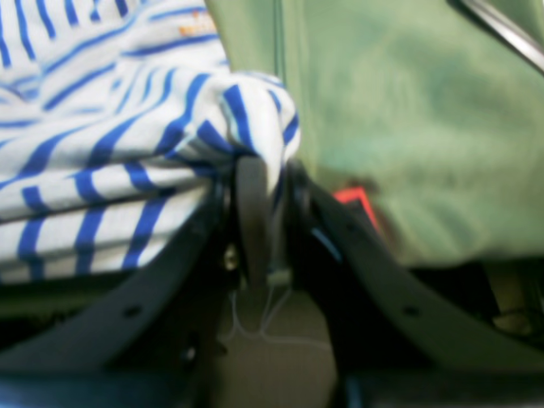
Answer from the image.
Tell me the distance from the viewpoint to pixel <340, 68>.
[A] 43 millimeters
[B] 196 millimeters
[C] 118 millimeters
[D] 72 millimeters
[B] 196 millimeters
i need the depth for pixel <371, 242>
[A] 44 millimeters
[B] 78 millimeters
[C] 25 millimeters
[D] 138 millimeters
[B] 78 millimeters
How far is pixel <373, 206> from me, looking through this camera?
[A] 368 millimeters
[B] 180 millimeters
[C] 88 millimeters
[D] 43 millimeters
[B] 180 millimeters
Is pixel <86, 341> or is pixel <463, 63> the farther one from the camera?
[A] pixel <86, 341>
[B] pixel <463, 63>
[B] pixel <463, 63>
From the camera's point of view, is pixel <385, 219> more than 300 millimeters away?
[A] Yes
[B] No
[B] No
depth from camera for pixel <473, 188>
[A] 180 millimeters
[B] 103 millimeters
[A] 180 millimeters
